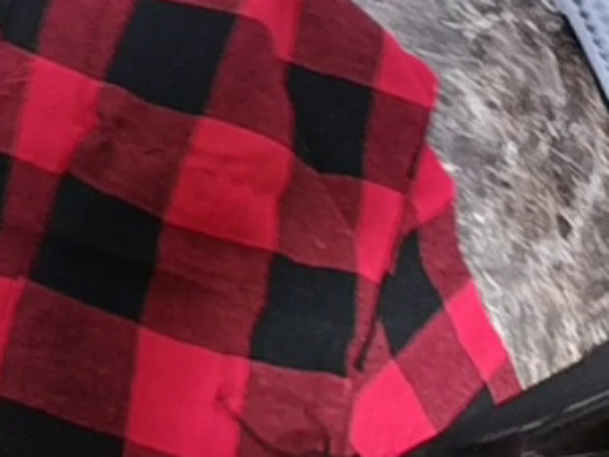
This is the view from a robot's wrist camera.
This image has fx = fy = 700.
(1) Looking at this photo, what's the depth of point x=249, y=29 (centimeters)?
Solution: 25.2 cm.
(2) camera to point x=411, y=377 longer than camera to point x=320, y=455?
Solution: Yep.
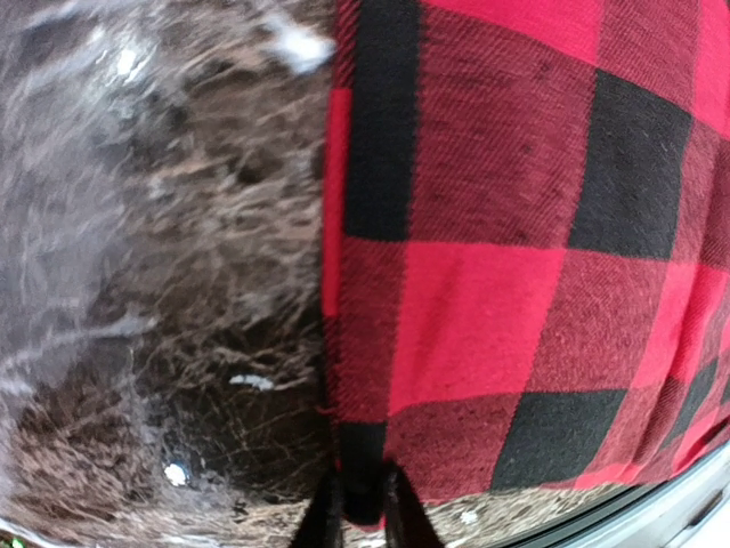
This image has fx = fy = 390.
(3) Looking at this photo, what's the depth of point x=423, y=515 (centimeters)?
Solution: 6.7 cm.
(4) camera to point x=607, y=218 longer than camera to point x=259, y=530?
Solution: Nope.
